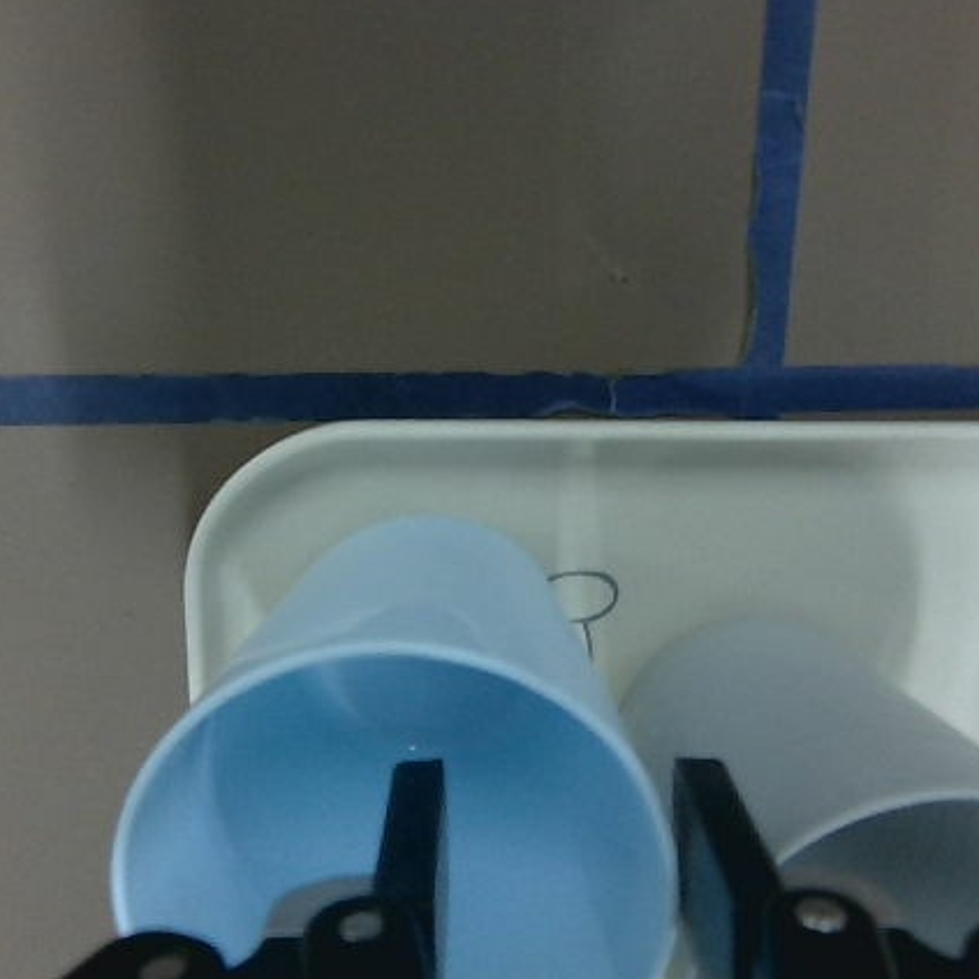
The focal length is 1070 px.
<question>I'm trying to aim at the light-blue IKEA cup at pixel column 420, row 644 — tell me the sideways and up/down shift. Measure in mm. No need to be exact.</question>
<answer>left by 20 mm; up by 31 mm</answer>
